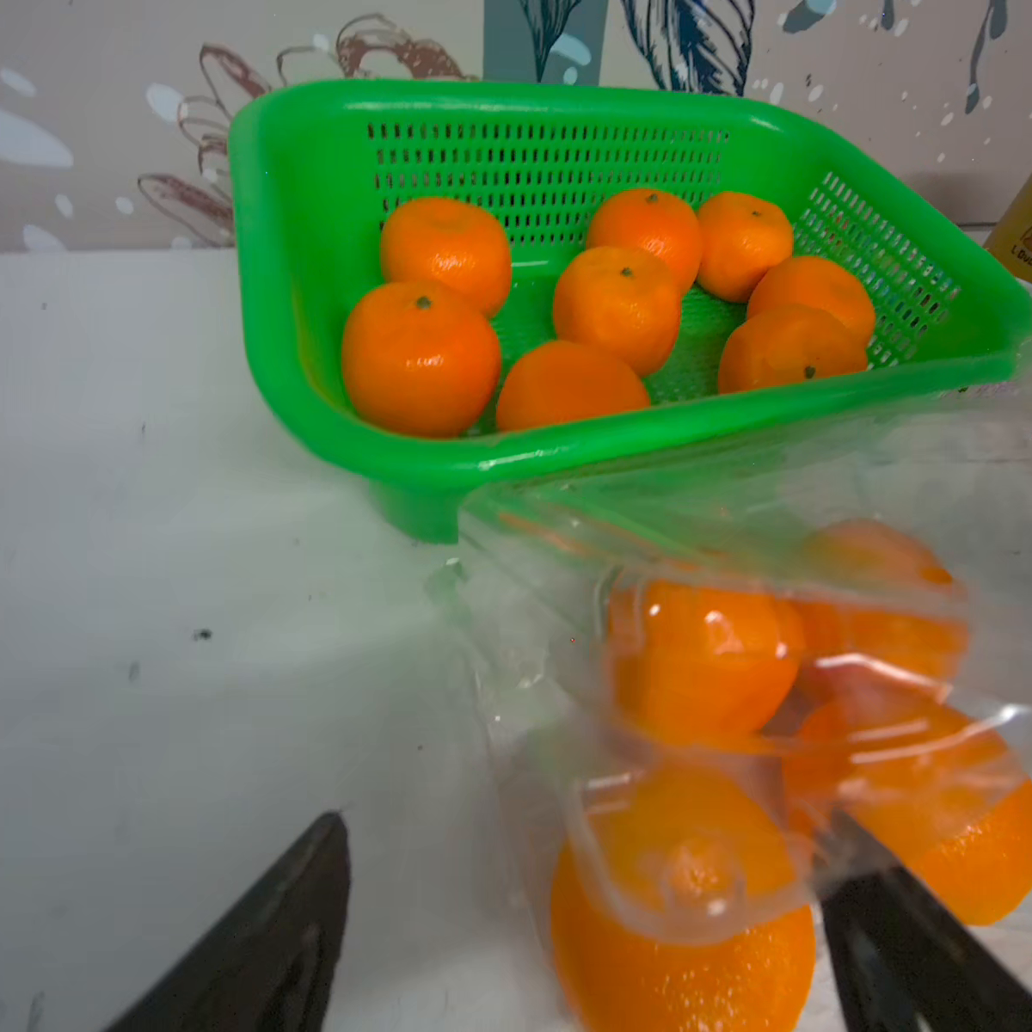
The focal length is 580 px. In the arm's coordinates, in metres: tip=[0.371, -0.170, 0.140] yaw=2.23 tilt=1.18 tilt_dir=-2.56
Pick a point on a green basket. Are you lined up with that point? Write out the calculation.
Green basket: pixel (338, 148)
Going straight down, the gripper lands at: (509, 931)
Error right in the image: about -0.124 m
Error up in the image: about 0.318 m
Image right, in the arm's axes = (cos(yaw), sin(yaw)) = (cos(2.23), sin(2.23)) = (-0.612, 0.790)
Image up, in the arm's axes = (-sin(yaw), cos(yaw)) = (-0.790, -0.612)
Move = error right * image right + error up * image up = -0.124 * (-0.612, 0.790) + 0.318 * (-0.790, -0.612) = (-0.175, -0.293) m
Goal = tip + move = (0.371, -0.170) + (-0.175, -0.293) = (0.196, -0.463) m
Distance to move = sqrt((-0.175)^2 + (-0.293)^2) = 0.341 m
Lined up (within 0.02 m)? 0.341 >= 0.02, so no
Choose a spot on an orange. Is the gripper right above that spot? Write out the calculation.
Orange: pixel (441, 238)
Going straight down, the gripper lands at: (509, 931)
Error right in the image: about -0.064 m
Error up in the image: about 0.278 m
Image right, in the arm's axes = (cos(yaw), sin(yaw)) = (cos(2.23), sin(2.23)) = (-0.612, 0.790)
Image up, in the arm's axes = (-sin(yaw), cos(yaw)) = (-0.790, -0.612)
Move = error right * image right + error up * image up = -0.064 * (-0.612, 0.790) + 0.278 * (-0.790, -0.612) = (-0.180, -0.221) m
Goal = tip + move = (0.371, -0.170) + (-0.180, -0.221) = (0.191, -0.391) m
Distance to move = sqrt((-0.180)^2 + (-0.221)^2) = 0.285 m
Lined up (within 0.02 m)? 0.285 >= 0.02, so no
